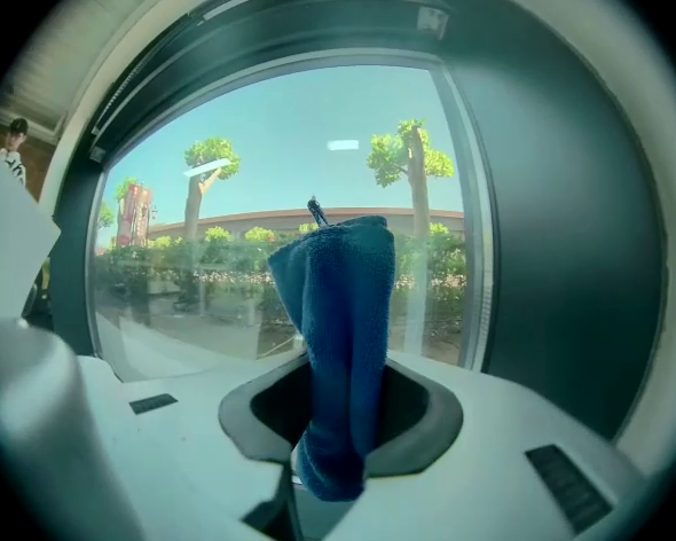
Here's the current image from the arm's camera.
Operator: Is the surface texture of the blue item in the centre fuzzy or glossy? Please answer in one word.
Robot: Fuzzy
Operator: Is pixel x=234, y=295 more remote from the camera than pixel x=366, y=139? Answer yes or no.
Robot: yes
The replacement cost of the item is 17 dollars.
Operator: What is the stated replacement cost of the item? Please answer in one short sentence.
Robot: The stated replacement cost is 17 dollars.
Operator: Which lies at the greater depth: pixel x=379, y=234 or pixel x=430, y=200?
Robot: pixel x=430, y=200
Operator: From the camera, how far is the cloth located at x=342, y=344, in meters? Roughly is fine. Just the number.
Robot: 0.07
Operator: What's the z-distance of pixel x=203, y=166 from the camera, in meters? Roughly is fine. Just the number.
Robot: 0.28
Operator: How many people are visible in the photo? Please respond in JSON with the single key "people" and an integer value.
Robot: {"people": 1}
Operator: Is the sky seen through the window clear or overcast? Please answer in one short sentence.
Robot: The sky is clear.
